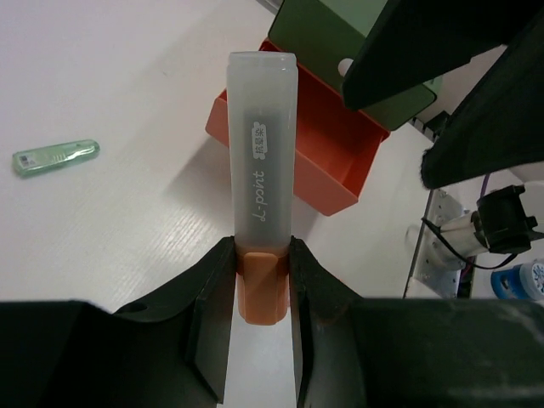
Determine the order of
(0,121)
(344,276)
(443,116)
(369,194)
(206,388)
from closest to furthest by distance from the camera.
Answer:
(206,388), (0,121), (344,276), (369,194), (443,116)

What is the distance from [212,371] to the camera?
8.8 centimetres

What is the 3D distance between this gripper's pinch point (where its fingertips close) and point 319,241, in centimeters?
34.3

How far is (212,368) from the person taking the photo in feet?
0.290

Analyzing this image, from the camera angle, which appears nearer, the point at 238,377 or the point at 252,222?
the point at 252,222

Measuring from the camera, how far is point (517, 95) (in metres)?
0.083

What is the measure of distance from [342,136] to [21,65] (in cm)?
41.0

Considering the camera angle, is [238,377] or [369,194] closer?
[238,377]

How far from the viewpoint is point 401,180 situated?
604 millimetres

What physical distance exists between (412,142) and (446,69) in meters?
0.553

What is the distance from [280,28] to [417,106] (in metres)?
0.172

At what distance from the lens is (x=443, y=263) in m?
0.550

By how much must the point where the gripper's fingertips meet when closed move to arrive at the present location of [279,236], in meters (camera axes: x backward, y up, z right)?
(0.018, 0.006, 0.008)

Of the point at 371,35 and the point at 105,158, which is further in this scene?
the point at 105,158

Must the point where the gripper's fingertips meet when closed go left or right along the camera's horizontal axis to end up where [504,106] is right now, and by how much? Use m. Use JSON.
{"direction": "right", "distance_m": 0.065}

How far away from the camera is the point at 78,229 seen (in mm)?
360

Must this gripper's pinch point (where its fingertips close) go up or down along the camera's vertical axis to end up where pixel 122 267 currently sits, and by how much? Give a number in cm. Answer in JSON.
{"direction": "down", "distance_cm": 5.1}

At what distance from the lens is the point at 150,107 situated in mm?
451

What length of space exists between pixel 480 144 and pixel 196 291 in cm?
8.6

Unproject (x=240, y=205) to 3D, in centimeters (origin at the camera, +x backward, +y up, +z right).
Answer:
(-12.8, 0.0, -1.3)

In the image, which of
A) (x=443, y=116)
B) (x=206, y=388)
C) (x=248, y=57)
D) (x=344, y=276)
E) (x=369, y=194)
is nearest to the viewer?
(x=206, y=388)

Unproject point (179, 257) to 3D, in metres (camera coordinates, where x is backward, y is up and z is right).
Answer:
(-0.393, -0.063, -0.113)

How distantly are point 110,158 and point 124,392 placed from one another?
40.9cm

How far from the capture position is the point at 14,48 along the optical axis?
1.327 feet

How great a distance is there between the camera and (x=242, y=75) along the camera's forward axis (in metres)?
0.104

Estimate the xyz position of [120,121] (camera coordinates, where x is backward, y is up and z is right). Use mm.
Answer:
(-425, 107, -199)

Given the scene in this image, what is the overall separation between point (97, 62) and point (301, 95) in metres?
0.277
